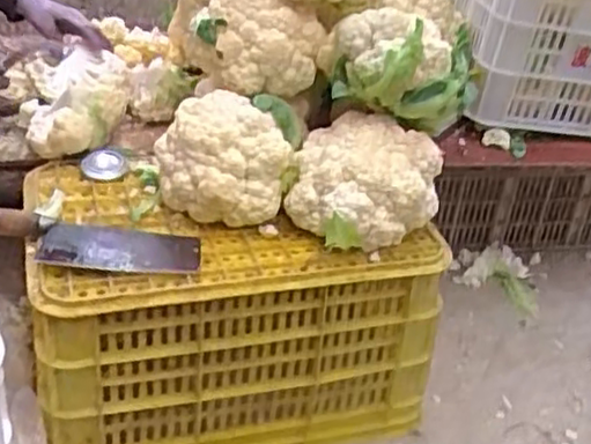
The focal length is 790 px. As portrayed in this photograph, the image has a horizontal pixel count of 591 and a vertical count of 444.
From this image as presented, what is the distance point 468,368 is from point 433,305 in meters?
0.301

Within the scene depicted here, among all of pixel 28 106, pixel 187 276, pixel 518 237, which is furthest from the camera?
pixel 518 237

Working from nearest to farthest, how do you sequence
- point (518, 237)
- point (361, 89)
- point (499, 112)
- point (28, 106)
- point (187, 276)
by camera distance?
point (187, 276), point (361, 89), point (28, 106), point (499, 112), point (518, 237)

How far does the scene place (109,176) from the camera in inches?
43.52

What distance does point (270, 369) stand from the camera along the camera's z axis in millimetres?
1000

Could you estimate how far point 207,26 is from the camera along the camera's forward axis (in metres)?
1.038

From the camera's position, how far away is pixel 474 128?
1.363 metres

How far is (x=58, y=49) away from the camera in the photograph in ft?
4.119

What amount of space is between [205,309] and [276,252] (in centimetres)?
12.4

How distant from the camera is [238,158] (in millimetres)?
980

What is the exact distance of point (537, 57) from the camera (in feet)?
4.241

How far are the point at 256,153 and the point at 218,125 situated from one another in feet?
0.194

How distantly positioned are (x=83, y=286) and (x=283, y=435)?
0.354 m

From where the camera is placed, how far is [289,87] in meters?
1.064

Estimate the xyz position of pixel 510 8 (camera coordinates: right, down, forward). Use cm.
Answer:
(34.3, -34.0, 124.0)

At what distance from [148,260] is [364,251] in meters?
0.270

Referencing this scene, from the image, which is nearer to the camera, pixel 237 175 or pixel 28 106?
pixel 237 175

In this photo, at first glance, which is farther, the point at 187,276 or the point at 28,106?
the point at 28,106

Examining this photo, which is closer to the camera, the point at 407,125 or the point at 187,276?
the point at 187,276

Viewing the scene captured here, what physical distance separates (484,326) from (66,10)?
877mm

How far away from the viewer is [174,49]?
4.506 ft

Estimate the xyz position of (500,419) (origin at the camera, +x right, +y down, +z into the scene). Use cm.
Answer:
(30.5, 29.4, 117.7)

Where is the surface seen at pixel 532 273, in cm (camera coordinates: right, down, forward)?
(46.2, 10.0, 153.1)
